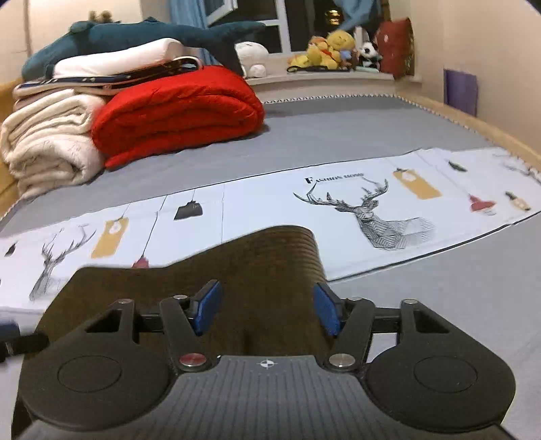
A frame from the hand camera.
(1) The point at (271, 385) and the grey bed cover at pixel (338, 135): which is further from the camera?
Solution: The grey bed cover at pixel (338, 135).
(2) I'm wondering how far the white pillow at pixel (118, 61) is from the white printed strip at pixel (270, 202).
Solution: 82.5cm.
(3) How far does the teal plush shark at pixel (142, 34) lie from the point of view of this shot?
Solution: 68.6cm.
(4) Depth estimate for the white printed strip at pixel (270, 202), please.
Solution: 43.5cm.
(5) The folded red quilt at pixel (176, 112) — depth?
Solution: 70.5cm.
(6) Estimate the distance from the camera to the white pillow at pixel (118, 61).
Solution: 65.7cm.
